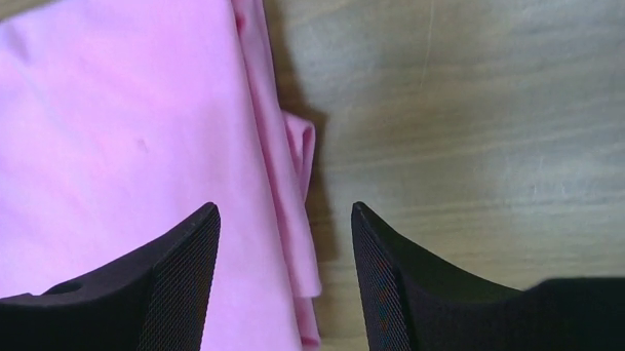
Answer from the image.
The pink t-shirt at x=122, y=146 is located 10.6 centimeters from the end effector's fingertips.
